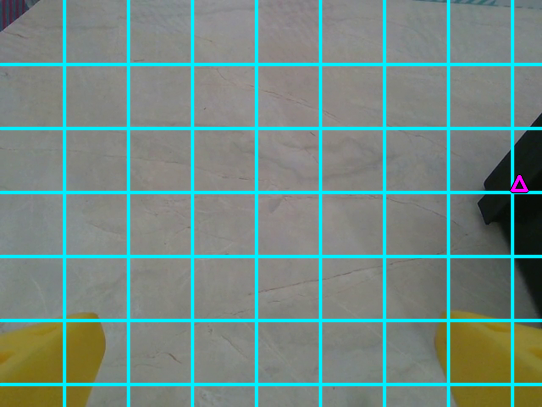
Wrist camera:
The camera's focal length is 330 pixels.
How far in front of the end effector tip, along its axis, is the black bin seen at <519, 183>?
about 7.3 cm
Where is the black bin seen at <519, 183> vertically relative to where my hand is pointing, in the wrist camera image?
1.5 cm up
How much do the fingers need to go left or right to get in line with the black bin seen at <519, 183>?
11.7 cm right
